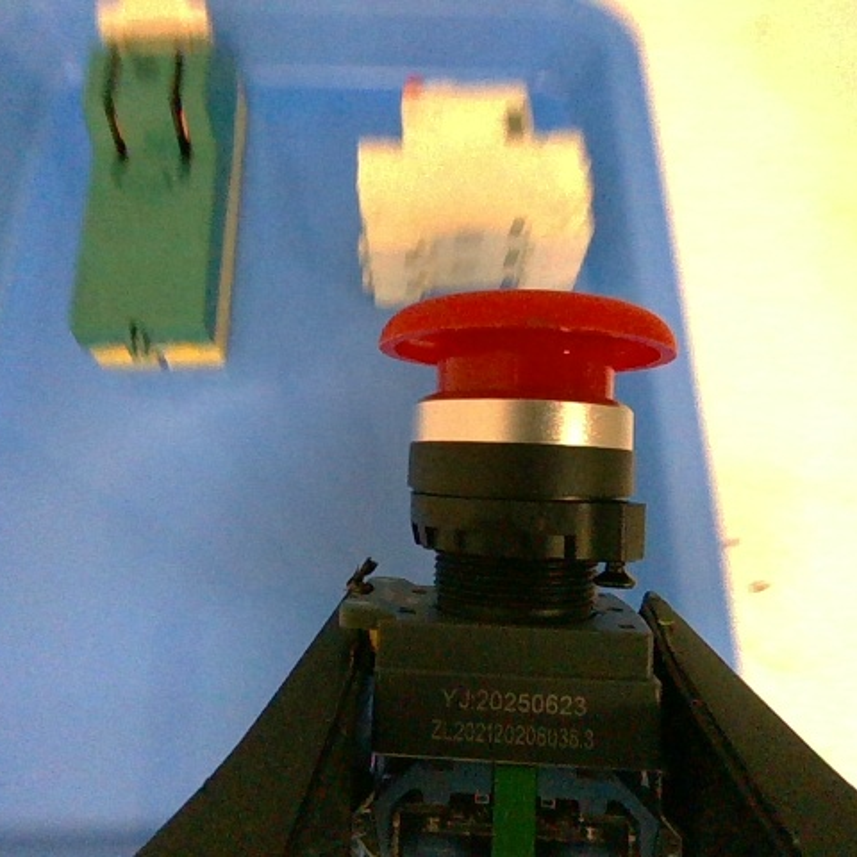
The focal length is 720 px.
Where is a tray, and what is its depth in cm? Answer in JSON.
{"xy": [6, 538], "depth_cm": 22.6}
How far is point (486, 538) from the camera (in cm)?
8.0
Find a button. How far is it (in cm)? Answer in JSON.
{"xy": [520, 465], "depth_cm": 7.9}
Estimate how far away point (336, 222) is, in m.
0.27
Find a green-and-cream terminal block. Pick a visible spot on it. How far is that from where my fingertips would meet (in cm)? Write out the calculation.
Where the fingertips would meet: pixel (494, 588), depth ≈ 10.2 cm
Green-and-cream terminal block: pixel (156, 234), depth ≈ 23.5 cm
Forward = object depth - fingertip depth = 23.5 - 10.2 = 13.3 cm
Right of the fingertips ≈ -10.0 cm
Down from the fingertips ≈ -8.9 cm
Distance = sqrt(forward^2 + right^2 + down^2) = sqrt(13.3^2 + (-10.0)^2 + (-8.9)^2) = 18.9 cm
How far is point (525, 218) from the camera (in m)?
0.23
